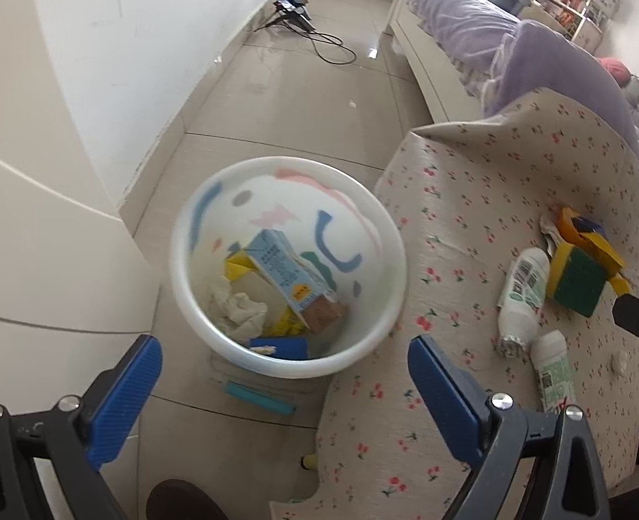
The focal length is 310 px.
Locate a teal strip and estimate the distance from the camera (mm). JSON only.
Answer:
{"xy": [260, 396], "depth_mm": 334}

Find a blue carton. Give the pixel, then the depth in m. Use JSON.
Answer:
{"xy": [282, 275], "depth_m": 0.306}

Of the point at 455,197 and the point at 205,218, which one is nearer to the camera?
the point at 205,218

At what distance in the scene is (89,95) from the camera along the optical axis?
0.278m

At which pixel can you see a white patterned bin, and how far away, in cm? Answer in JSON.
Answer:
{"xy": [292, 367], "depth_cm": 18.9}

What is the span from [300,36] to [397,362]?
1.357m

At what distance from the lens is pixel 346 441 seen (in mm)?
211

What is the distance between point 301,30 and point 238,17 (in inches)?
15.42

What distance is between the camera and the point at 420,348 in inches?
4.04

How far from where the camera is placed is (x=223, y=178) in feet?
0.783

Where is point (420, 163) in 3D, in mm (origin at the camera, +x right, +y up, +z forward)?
(107, 98, 293)

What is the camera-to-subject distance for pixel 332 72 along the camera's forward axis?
3.094ft

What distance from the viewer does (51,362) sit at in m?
0.169

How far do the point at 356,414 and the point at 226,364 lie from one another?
0.618 ft

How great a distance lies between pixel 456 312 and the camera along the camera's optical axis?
0.731 ft

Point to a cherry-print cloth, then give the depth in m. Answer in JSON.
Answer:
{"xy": [470, 190], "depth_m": 0.294}

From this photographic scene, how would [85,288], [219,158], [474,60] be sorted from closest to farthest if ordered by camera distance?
[85,288], [474,60], [219,158]

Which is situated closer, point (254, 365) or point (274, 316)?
point (254, 365)

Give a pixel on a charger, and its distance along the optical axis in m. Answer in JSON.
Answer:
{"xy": [297, 12], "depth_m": 1.008}

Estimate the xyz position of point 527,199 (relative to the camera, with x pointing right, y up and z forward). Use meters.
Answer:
(0.274, 0.075, 0.324)

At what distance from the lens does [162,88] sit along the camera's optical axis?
487mm

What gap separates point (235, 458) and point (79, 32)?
0.646 m
